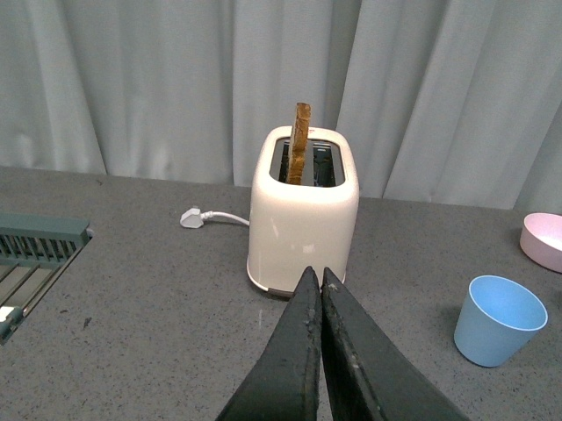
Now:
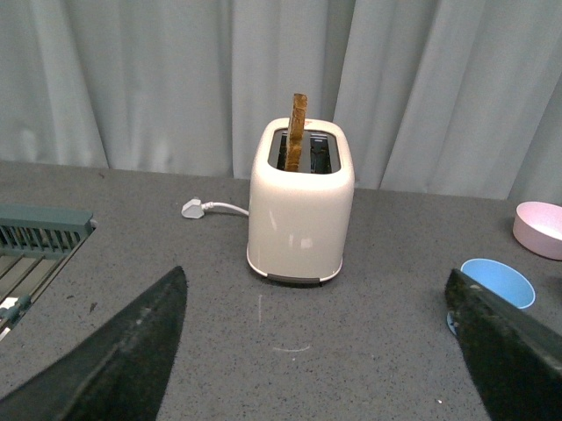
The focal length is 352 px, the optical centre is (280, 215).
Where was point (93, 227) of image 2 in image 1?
[89, 237]
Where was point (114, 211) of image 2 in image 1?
[111, 220]
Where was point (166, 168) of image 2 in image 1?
[165, 175]
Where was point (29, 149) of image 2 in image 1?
[25, 154]
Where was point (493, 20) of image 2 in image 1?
[501, 27]
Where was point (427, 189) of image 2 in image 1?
[431, 198]
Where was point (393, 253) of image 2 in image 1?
[398, 266]
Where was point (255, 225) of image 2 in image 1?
[255, 239]
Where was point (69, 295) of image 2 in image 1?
[63, 309]
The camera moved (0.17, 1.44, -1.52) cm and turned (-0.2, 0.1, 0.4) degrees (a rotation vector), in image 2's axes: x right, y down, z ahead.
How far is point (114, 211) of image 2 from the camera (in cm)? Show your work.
Match in image 1: (111, 220)
Lens distortion: small
Without the rotation = (111, 220) rotated by (0.2, -0.1, -0.4) degrees = (110, 220)
Parallax in y = 220 - 211 = 9 px, too small to triangulate
Depth by eye ≈ 61.4 cm
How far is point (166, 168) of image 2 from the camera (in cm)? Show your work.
Match in image 1: (165, 175)
Lens distortion: small
Without the rotation = (165, 175) rotated by (0.2, -0.1, -0.4) degrees = (164, 175)
Parallax in y = 175 - 168 = 7 px, too small to triangulate
Depth by eye ≈ 74.6 cm
